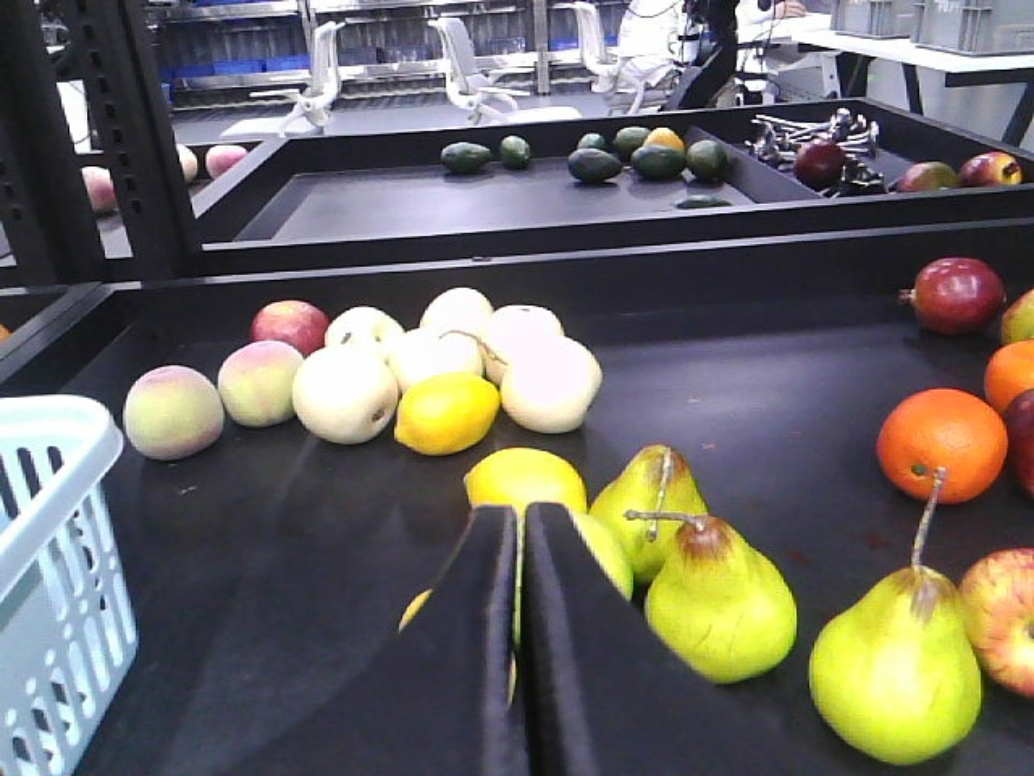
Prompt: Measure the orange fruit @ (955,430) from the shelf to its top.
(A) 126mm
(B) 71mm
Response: (B) 71mm

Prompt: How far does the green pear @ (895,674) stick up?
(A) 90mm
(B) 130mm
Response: (A) 90mm

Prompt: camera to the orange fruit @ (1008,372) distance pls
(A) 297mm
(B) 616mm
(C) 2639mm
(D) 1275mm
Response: (B) 616mm

